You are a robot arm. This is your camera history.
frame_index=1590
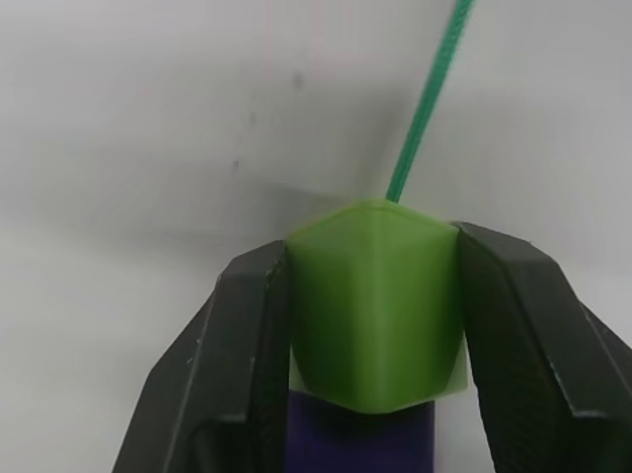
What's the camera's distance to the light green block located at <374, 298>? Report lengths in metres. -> Roughly 0.082 m from the viewpoint.
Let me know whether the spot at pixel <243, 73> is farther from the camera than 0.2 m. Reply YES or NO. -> NO
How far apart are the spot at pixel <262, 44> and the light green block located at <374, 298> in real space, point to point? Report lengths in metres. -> It's about 0.056 m.
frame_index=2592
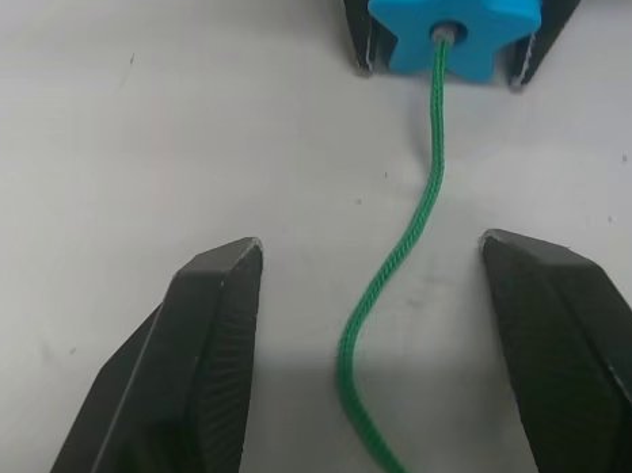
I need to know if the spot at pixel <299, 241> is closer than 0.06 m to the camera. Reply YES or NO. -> NO
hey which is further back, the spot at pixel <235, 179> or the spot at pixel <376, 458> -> Probably the spot at pixel <235, 179>.
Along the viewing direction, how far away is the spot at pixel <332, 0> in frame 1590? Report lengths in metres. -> Roughly 0.099 m from the viewpoint.
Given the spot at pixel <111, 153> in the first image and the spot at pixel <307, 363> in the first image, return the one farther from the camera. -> That's the spot at pixel <111, 153> in the first image.
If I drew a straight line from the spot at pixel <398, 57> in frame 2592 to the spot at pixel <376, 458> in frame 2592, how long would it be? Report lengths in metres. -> 0.077 m or so.
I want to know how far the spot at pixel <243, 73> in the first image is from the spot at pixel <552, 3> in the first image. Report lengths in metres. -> About 0.059 m, straight-line.
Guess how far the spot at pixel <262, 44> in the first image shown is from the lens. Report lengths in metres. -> Maybe 0.105 m.
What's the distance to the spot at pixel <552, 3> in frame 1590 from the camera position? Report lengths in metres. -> Depth: 0.090 m.
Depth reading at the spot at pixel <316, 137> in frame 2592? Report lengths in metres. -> Somewhere near 0.111 m.
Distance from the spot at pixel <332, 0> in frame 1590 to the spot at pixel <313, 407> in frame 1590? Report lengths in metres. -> approx 0.076 m
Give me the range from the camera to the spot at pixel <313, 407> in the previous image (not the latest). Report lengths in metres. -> The spot at pixel <313, 407> in the previous image (not the latest) sits about 0.101 m away.
